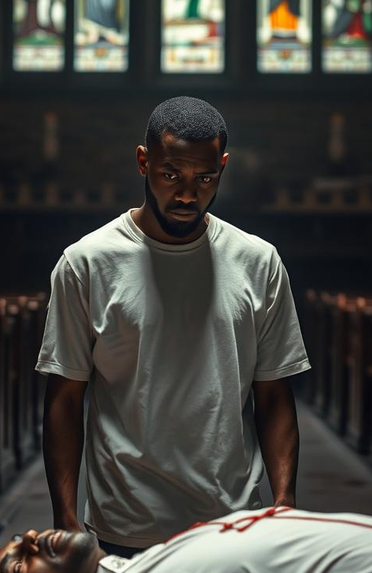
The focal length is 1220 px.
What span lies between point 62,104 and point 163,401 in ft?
36.9

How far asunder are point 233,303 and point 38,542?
0.73 metres

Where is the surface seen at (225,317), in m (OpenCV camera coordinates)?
(0.09, 0.07, 2.88)

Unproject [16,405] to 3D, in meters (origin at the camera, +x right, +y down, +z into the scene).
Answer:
(-0.99, 0.70, 7.16)

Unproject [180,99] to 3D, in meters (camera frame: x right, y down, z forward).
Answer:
(-0.01, -0.42, 2.79)

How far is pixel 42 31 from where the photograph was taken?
46.5 ft

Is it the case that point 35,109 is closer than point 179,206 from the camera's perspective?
No

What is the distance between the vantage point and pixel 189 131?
2688 millimetres

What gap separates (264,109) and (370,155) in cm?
129

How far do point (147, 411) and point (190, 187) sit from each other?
524mm

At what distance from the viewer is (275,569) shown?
8.08 feet

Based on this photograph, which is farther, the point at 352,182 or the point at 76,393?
the point at 352,182

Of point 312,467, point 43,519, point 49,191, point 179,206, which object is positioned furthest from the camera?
point 49,191

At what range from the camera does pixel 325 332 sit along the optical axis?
994cm

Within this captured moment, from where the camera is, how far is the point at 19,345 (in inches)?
293

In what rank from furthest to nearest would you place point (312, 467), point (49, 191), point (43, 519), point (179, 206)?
point (49, 191), point (312, 467), point (43, 519), point (179, 206)

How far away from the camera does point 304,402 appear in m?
10.9

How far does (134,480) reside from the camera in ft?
9.25

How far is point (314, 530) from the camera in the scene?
8.30 feet

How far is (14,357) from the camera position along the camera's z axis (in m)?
7.32

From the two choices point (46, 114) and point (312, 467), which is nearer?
point (312, 467)

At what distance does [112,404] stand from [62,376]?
136mm

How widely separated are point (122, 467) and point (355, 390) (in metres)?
5.21
